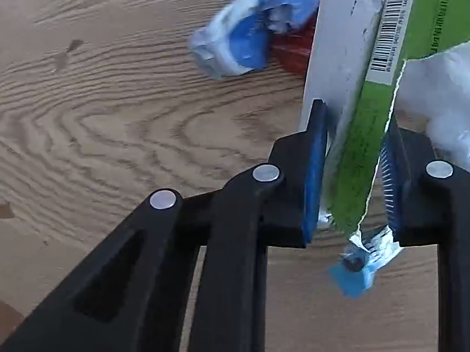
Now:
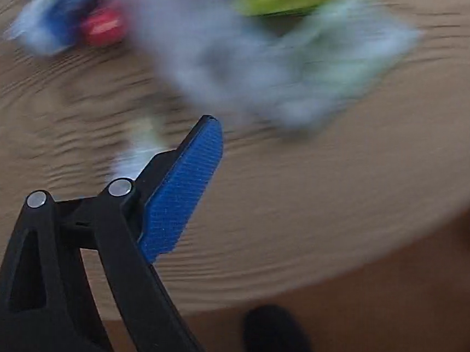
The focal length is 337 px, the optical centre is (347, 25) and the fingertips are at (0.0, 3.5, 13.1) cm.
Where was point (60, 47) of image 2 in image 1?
[248, 68]
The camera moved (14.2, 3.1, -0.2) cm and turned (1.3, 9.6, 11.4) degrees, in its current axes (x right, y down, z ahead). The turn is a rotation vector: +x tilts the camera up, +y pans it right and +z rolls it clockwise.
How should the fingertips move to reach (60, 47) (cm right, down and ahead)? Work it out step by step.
Same point in image 1: (248, 68)
Lens distortion: too large to triangulate
Estimated depth ≈ 20.7 cm
Right of the camera ≈ -24.3 cm
Down from the camera ≈ 1.9 cm
Offset = (right, down, depth) − fingertips = (-24.3, 1.9, 20.7) − (0.0, 3.5, 13.1) = (-24.3, -1.6, 7.6) cm
Between the fingers? no
